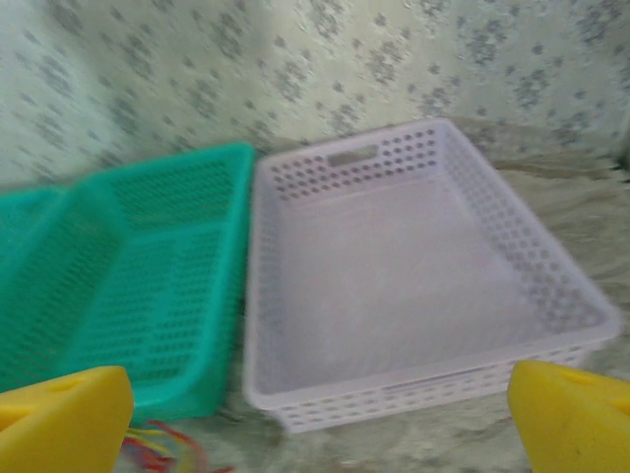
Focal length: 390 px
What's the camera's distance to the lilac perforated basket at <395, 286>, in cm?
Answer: Estimated at 40.5 centimetres.
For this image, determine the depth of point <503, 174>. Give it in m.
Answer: 0.510 metres, roughly.
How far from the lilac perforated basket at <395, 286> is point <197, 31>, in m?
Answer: Best guess: 0.366 metres.
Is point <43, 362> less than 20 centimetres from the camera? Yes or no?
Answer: no
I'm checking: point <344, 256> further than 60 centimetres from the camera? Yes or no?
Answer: no
